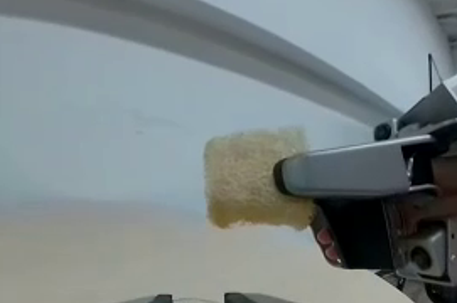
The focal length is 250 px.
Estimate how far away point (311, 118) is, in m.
1.203
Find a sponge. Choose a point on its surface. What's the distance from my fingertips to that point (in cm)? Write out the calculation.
Where the fingertips would meet: pixel (223, 286), depth ≈ 11.0 cm
Sponge: pixel (257, 179), depth ≈ 15.7 cm
Ahead = object depth - fingertip depth = 15.7 - 11.0 = 4.7 cm
Right of the fingertips ≈ 2.4 cm
Down from the fingertips ≈ -4.7 cm
Distance = √(ahead² + right² + down²) = √(4.7² + 2.4² + (-4.7)²) = 7.1 cm
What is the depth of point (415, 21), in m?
1.643
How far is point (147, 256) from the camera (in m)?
0.452
